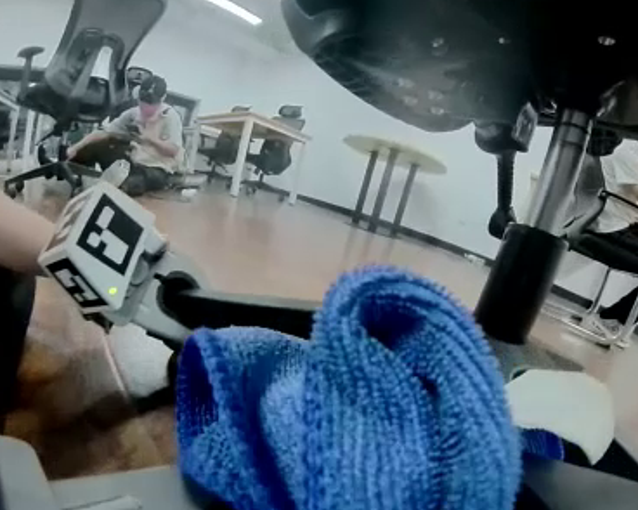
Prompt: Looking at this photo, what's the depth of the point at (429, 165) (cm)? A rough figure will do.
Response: 225 centimeters

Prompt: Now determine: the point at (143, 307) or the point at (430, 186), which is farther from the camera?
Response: The point at (430, 186)

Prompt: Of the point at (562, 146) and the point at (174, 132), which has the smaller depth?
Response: The point at (562, 146)

